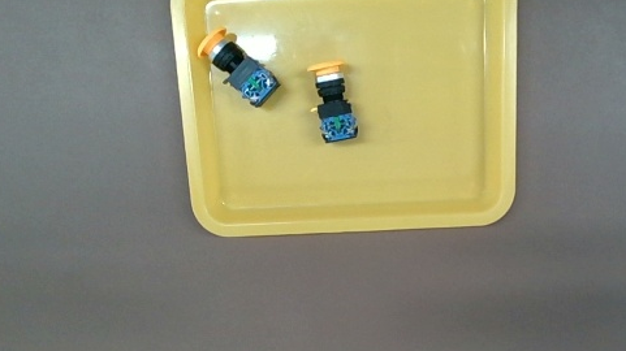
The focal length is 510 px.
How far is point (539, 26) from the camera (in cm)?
51.1
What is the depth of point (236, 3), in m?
0.506
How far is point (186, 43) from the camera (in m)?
0.490
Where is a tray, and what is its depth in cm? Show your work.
Location: (421, 25)
Edge pixels: (181, 102), (514, 87)
Apparent size = √((514 − 181)² + (102 − 87)²) = 333 px
Real size ≈ 33.3 cm
Distance from the camera = focal length × real size / apparent size = 510 × 33.3 / 333 = 51.0 cm
